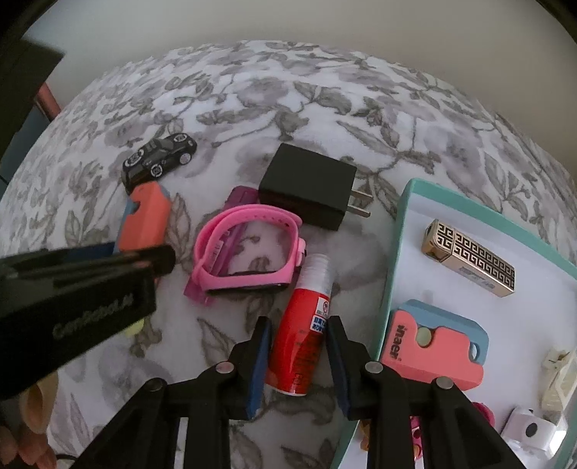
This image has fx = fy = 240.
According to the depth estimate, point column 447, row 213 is 13.7 cm from the camera.
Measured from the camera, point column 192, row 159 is 18.6 cm away.
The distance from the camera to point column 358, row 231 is 14.8 cm.
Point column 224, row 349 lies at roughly 12.0 cm from the camera.
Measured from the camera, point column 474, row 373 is 8.2 cm away.
